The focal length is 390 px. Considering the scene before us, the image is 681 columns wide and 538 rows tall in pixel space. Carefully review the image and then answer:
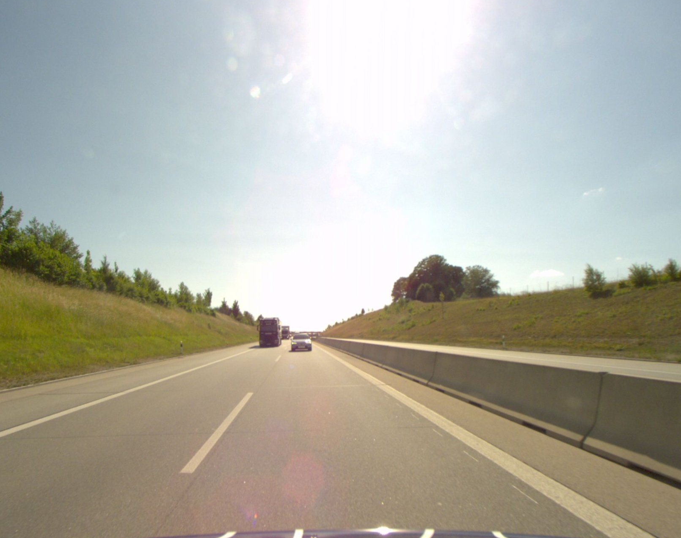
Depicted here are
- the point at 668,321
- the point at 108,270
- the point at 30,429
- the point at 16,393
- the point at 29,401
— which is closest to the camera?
the point at 30,429

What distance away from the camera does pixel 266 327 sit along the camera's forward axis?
4903cm

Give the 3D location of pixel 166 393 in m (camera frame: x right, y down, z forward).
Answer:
(-5.22, 3.65, 10.53)

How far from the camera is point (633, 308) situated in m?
31.0

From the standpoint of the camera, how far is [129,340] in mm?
26460

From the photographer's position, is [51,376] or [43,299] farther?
[43,299]

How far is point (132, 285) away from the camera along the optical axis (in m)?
46.6

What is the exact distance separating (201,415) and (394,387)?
5893 millimetres

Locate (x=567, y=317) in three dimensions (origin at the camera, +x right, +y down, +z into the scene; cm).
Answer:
(1992, 460, 3656)

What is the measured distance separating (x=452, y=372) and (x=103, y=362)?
17991mm

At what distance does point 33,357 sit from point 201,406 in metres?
12.3

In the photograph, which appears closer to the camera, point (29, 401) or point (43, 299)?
point (29, 401)

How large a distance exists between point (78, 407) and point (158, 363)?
15243mm

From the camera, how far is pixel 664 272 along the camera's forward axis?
36.4m

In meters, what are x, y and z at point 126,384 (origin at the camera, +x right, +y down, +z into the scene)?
(-7.64, 4.05, 12.40)

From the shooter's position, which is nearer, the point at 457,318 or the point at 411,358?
the point at 411,358

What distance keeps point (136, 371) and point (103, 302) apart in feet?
52.8

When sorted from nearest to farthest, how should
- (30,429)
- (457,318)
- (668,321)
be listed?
(30,429)
(668,321)
(457,318)

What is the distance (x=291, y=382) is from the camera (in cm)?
1238

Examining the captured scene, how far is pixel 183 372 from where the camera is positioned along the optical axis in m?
16.5

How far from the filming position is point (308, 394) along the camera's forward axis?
9.88m

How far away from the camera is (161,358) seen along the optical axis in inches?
992

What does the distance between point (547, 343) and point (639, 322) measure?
5.90m
